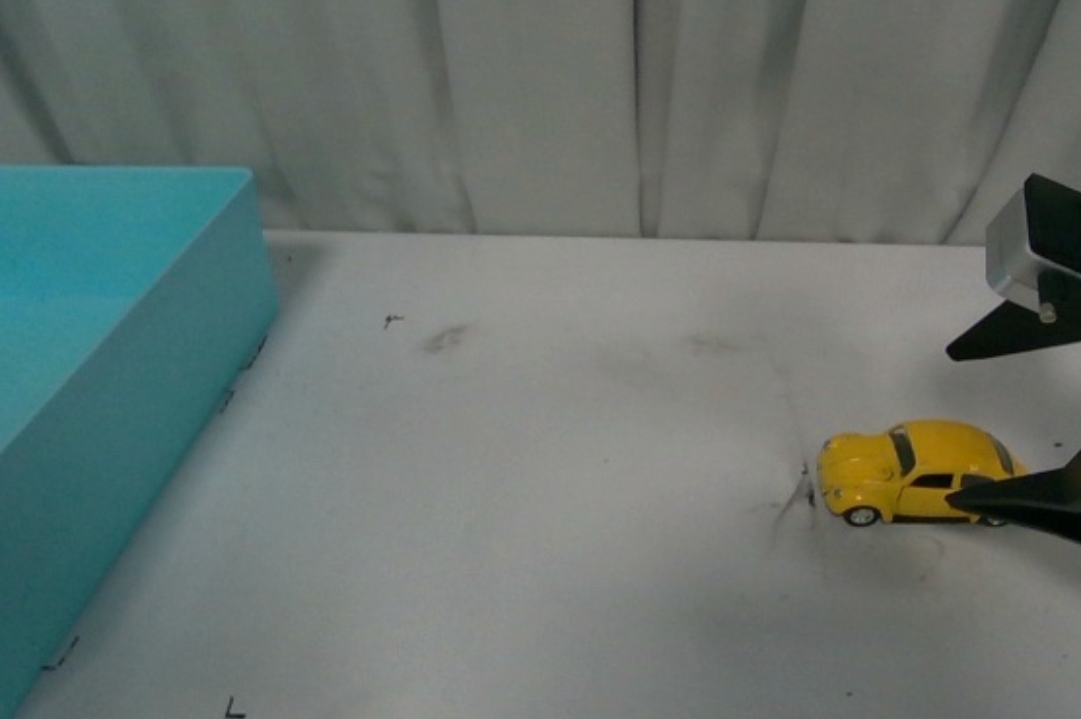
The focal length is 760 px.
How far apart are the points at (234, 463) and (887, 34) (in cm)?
45.4
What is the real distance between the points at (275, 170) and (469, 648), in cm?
36.0
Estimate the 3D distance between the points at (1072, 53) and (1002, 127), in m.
0.07
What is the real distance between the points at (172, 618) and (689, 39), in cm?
41.4
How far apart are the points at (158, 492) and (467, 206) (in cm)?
27.8
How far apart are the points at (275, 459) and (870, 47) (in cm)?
42.4
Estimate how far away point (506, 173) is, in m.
0.54
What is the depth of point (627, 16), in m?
0.47
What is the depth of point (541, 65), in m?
0.49
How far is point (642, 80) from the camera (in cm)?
51.1
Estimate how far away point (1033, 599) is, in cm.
35.4
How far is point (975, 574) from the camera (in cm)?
36.5
